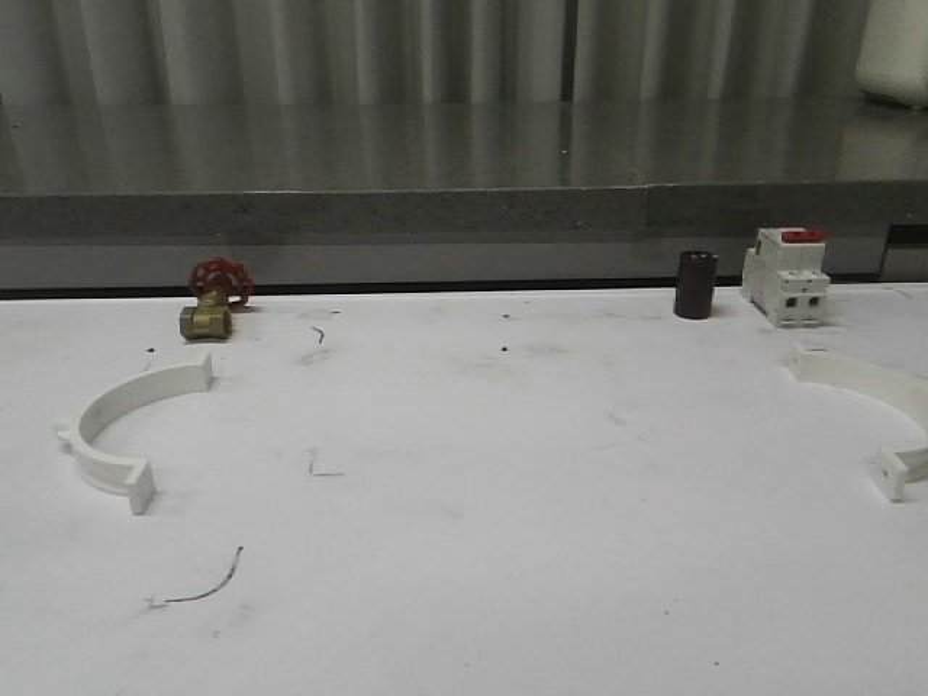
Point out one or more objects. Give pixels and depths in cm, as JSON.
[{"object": "white half-ring pipe clamp", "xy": [102, 467], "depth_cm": 38.7}, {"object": "white container in background", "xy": [892, 64], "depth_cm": 101.7}, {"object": "grey stone counter slab", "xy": [70, 170], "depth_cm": 128.4}, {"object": "brass valve red handwheel", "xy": [219, 283], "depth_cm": 60.0}, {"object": "dark brown cylindrical coupling", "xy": [695, 270], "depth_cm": 57.6}]
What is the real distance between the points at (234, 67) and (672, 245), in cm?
92.9
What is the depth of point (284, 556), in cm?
34.4
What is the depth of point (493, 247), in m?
0.656
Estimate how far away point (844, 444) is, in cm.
42.5
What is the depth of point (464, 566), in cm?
33.6
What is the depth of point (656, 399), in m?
0.478
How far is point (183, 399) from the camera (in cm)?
48.3
